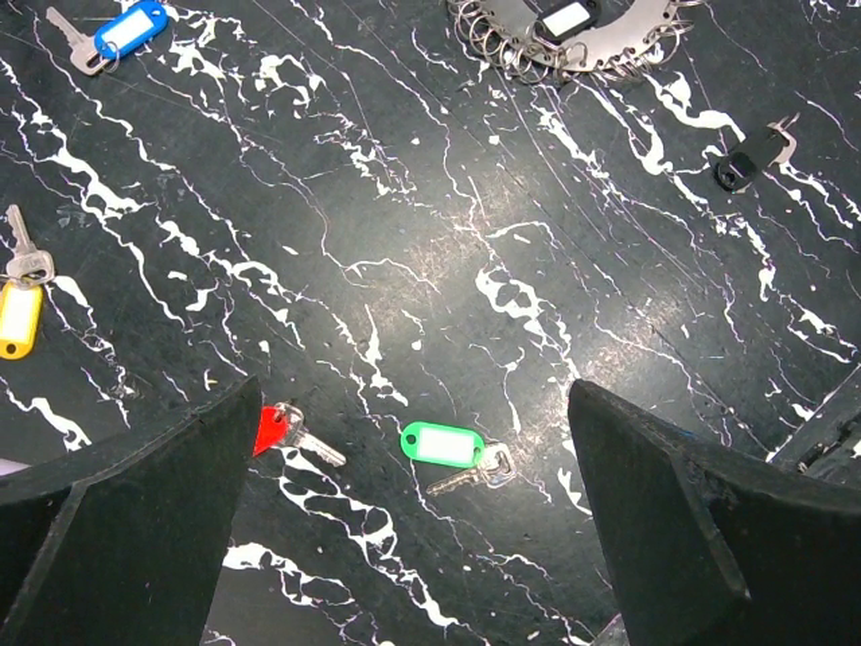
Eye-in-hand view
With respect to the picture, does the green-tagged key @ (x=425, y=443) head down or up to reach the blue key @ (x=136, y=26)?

Up

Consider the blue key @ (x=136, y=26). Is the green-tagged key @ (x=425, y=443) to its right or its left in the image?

Right

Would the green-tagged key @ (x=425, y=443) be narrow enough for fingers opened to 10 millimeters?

Nope

